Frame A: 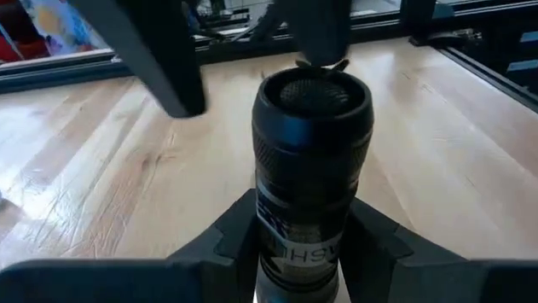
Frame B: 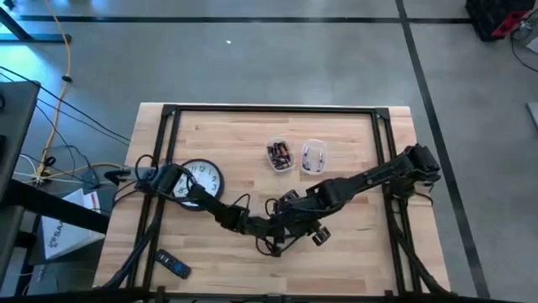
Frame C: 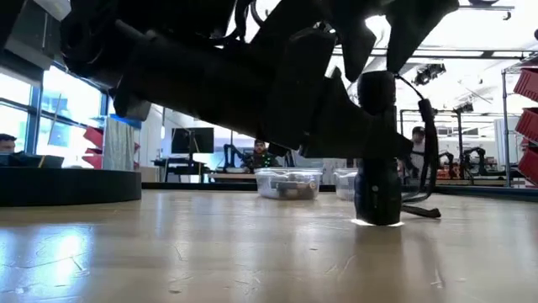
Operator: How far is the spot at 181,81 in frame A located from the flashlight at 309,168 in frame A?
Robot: about 3.6 cm
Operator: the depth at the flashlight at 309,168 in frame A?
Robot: about 6.5 cm
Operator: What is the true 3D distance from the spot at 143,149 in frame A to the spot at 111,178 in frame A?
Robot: about 4.3 cm
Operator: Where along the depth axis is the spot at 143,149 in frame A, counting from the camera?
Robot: about 27.4 cm
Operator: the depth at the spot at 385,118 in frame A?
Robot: about 26.6 cm
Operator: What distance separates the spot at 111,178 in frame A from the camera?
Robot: about 24.4 cm
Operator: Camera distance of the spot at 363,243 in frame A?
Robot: about 7.7 cm
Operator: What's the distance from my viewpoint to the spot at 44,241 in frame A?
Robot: about 19.6 cm
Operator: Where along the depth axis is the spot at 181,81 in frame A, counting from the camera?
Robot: about 6.4 cm
